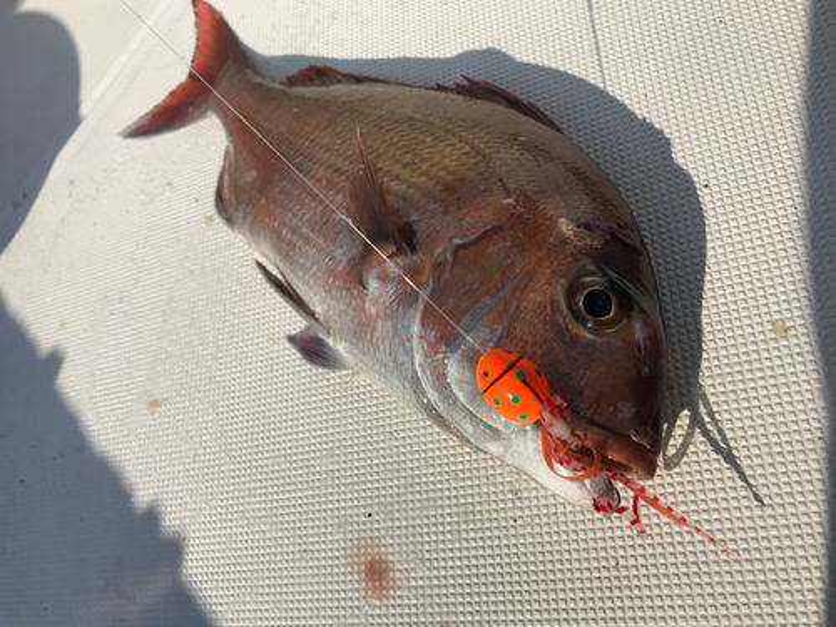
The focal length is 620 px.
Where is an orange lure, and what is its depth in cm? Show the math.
Location: (557, 442)
Endpoints: (480, 361), (741, 562)
Size in pixels = √((741 − 480)² + (562 − 361)²) = 329 px
Physical size ≈ 12.5 cm
Depth = focal length × physical size / size in pixels = 620 × 12.5 / 329 = 23.6 cm
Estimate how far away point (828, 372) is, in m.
0.304
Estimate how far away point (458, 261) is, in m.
0.270
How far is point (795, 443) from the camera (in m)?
0.300
